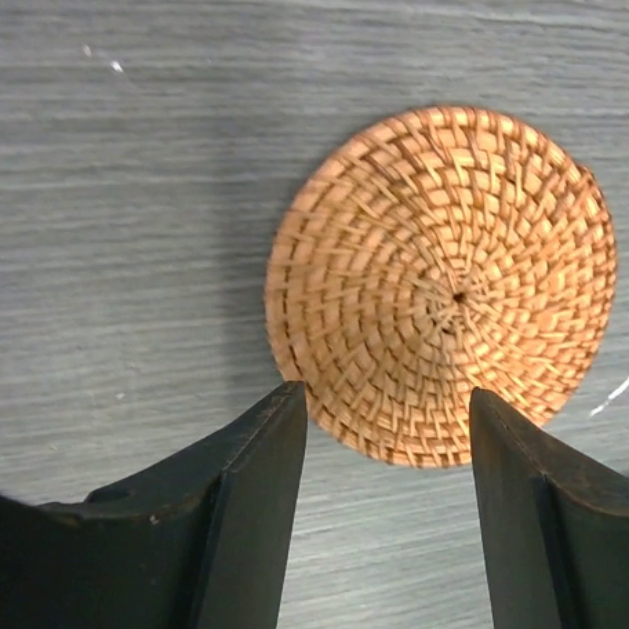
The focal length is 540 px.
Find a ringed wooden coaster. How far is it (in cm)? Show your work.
Location: (443, 262)
Edge pixels: (325, 430), (555, 143)
Size in the image = sqrt((555 - 325)^2 + (430 - 143)^2) = 368 px
Physical size ≈ 10.4 cm
Distance = focal length * physical size / size in the image = 540 * 10.4 / 368 = 15.3 cm
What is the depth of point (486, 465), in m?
0.119
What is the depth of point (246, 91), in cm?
13.2
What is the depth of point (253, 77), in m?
0.131
